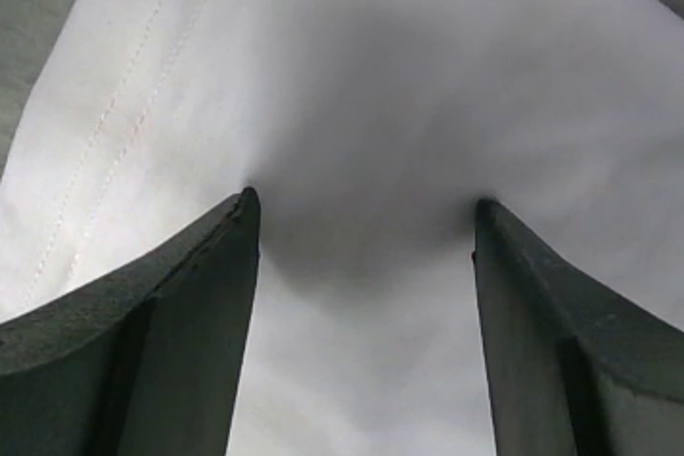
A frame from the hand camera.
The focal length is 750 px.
the cloth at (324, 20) separation from fingertips = 4.0 cm
